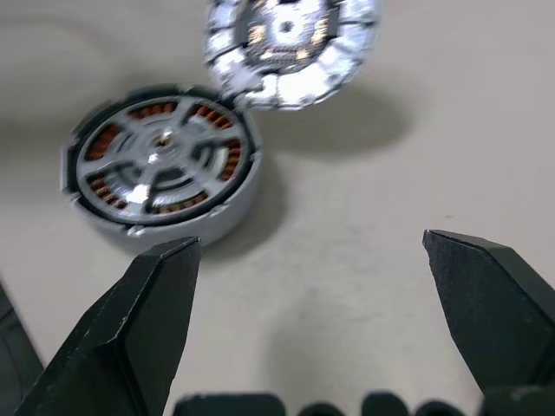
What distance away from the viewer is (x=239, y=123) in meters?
0.174

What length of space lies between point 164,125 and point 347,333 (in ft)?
0.429

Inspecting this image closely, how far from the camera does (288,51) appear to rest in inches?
6.77

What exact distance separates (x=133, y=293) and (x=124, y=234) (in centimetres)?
8.5

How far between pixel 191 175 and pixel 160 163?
0.017 meters

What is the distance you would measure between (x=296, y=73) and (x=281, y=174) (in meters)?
0.051

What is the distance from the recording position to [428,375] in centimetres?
13.0

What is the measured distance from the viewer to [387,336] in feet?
0.456

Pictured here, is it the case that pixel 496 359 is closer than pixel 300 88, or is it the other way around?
pixel 496 359

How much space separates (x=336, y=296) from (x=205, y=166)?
8.3cm

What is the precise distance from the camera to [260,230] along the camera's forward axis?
6.52 inches

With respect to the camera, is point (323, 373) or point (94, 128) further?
point (94, 128)

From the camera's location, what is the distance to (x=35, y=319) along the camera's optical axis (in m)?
0.142

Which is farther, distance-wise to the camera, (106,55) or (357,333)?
(106,55)

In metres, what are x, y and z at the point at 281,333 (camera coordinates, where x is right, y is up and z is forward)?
(0.003, -0.050, 0.139)

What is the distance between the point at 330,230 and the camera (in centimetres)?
16.5

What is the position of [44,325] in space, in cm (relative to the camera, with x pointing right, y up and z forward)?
(-9.4, -4.7, 14.0)

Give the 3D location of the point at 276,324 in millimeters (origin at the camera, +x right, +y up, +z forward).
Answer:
(1, -47, 141)

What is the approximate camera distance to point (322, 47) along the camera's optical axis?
0.546ft

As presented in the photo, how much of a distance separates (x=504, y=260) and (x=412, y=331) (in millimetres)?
78

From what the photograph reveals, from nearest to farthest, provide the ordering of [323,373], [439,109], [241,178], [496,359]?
1. [496,359]
2. [323,373]
3. [241,178]
4. [439,109]

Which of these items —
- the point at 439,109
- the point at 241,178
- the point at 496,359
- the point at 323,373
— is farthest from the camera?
the point at 439,109

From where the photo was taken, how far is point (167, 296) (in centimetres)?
7.6
